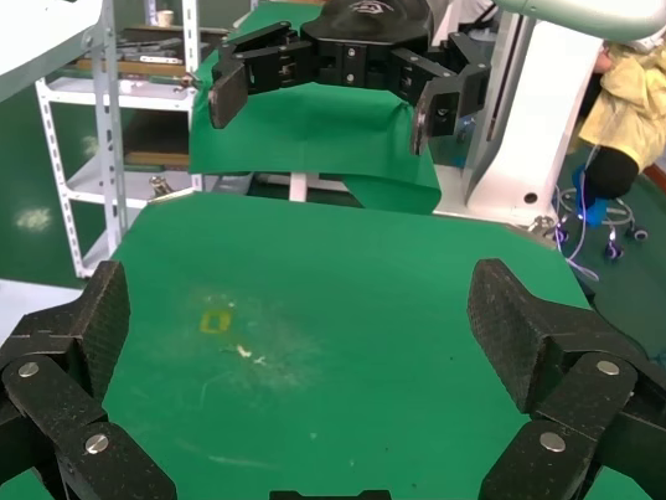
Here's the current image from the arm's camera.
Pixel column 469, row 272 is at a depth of seventy-seven centimetres.
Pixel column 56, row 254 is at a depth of two hundred two centimetres.
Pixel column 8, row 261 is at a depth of one hundred ninety-six centimetres.
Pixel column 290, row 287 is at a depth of sixty-eight centimetres.
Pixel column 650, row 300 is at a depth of two hundred thirty-four centimetres.
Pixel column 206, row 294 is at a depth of sixty-five centimetres.
